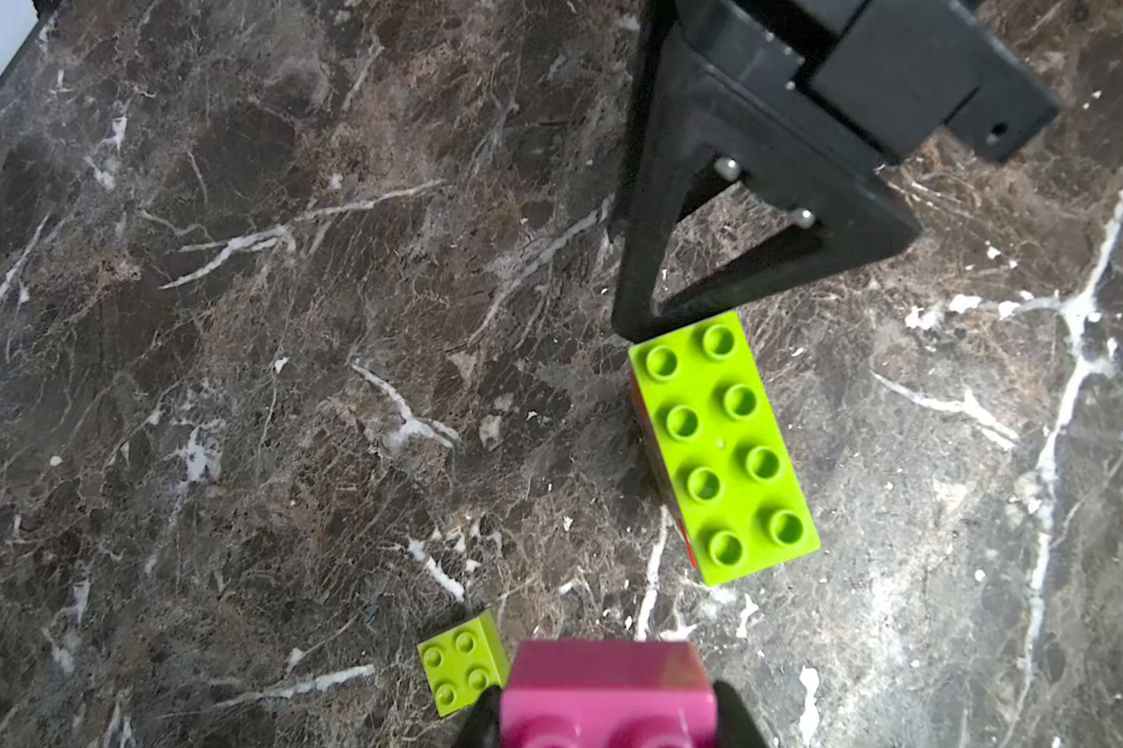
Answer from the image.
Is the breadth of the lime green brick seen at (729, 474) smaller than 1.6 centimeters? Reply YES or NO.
NO.
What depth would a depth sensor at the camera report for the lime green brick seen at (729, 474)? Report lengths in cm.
14.5
